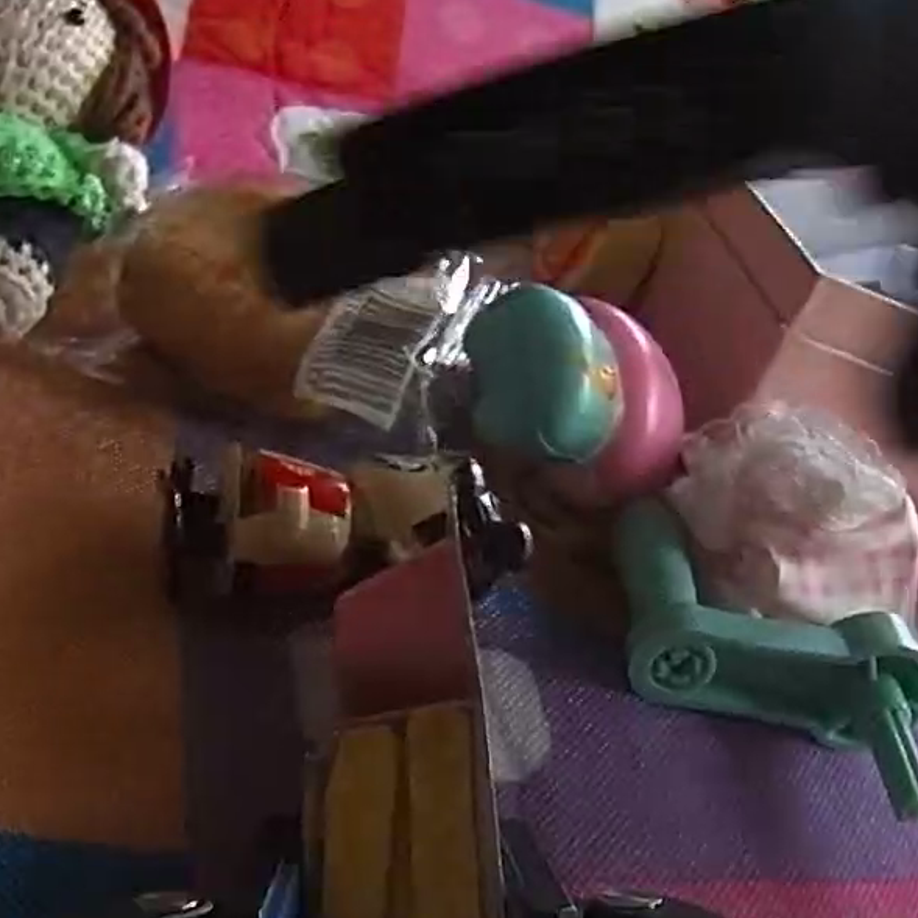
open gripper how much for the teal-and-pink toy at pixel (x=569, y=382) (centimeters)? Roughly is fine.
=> Best guess: 5 centimeters.
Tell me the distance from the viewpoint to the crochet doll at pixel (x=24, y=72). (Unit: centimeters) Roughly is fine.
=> 25 centimeters or so.
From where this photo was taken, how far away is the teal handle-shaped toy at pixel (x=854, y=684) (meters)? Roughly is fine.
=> Roughly 0.22 meters from the viewpoint.
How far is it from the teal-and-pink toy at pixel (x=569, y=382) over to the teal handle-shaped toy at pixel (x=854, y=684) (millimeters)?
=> Somewhere around 86 millimeters.
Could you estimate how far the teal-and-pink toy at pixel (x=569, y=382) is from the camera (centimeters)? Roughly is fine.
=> The depth is 24 centimeters.
